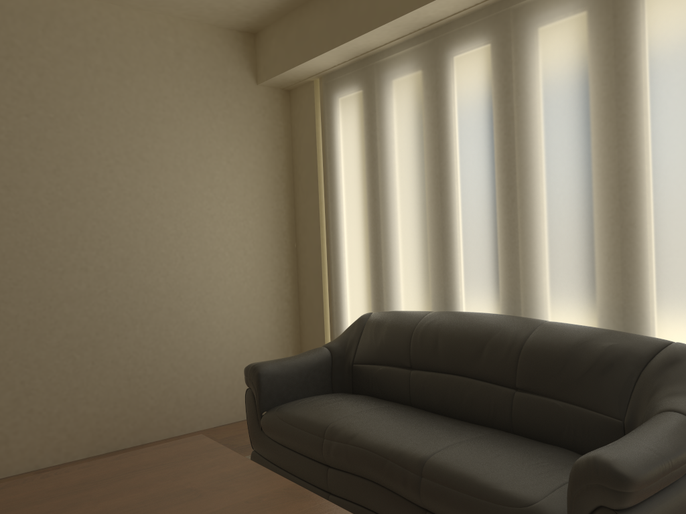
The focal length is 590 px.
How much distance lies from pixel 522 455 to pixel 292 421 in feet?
4.06

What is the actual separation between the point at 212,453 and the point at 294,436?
0.68m

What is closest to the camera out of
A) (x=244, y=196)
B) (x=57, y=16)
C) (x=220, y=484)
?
(x=220, y=484)

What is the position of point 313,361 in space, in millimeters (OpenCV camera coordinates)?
(-177, 634, 3615)

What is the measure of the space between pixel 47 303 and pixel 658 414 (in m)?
3.40

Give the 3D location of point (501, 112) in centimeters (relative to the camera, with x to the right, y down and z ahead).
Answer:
(86, -78, 321)

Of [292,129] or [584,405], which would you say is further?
[292,129]

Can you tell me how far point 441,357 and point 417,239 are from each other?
93 cm

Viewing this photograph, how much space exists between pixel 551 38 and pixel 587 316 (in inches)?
54.6

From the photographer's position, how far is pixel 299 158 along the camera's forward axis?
15.7ft

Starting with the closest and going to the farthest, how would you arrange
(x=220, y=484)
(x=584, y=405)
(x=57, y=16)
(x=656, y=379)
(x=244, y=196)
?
1. (x=220, y=484)
2. (x=656, y=379)
3. (x=584, y=405)
4. (x=57, y=16)
5. (x=244, y=196)

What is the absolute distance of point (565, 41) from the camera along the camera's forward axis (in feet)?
9.50

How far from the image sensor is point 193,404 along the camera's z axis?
4324mm

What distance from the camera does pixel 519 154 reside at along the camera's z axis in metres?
3.13

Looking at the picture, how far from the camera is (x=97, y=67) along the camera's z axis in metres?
3.93

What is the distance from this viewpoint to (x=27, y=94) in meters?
3.68

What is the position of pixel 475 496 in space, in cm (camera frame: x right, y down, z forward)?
(48, 86, 213)

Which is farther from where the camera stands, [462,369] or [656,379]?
[462,369]

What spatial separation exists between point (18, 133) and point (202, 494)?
107 inches

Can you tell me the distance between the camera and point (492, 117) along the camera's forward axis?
3.26 metres

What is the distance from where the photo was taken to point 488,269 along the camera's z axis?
10.9 feet

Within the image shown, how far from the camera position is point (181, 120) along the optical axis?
14.1 ft

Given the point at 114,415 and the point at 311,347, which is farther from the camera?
the point at 311,347
